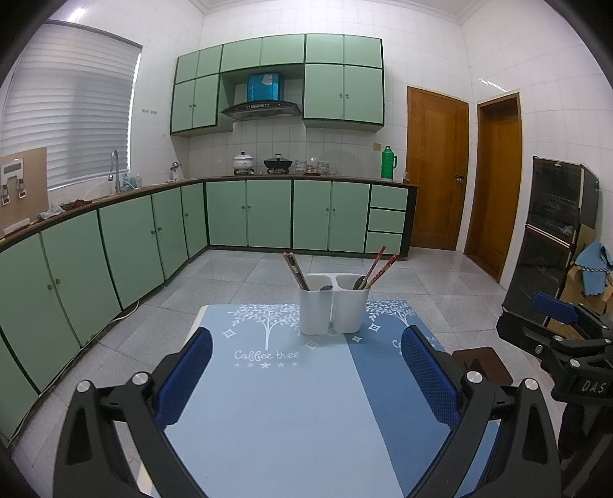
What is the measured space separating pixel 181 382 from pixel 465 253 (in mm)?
3312

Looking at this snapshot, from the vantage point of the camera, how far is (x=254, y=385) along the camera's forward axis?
374 mm

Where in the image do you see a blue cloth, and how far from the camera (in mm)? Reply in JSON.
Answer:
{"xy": [291, 414], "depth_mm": 322}

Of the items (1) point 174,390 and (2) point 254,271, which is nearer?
(1) point 174,390

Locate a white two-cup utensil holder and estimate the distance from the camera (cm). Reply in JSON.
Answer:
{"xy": [334, 305], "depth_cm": 49.3}

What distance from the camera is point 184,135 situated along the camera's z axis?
2.326 meters

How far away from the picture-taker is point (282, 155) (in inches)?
99.66

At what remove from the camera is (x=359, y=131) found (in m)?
2.342

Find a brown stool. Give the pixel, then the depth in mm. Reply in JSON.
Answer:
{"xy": [482, 364], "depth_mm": 684}

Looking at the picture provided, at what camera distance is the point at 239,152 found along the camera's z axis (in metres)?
2.551

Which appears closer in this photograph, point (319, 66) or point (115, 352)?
point (115, 352)

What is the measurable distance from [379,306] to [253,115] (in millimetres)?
2463

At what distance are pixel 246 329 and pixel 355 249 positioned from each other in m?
1.929

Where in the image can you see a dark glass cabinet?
(551, 230)

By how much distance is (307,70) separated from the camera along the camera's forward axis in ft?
5.740

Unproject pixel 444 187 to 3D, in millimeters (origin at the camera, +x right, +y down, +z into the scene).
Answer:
(1722, -911, 2457)

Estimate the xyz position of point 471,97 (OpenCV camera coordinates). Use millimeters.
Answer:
(2141, -2125, 1916)

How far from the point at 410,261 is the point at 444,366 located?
245.5 centimetres

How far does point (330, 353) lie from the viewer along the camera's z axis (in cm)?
46.2

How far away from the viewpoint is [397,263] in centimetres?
224.2

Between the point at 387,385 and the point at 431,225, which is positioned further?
the point at 431,225
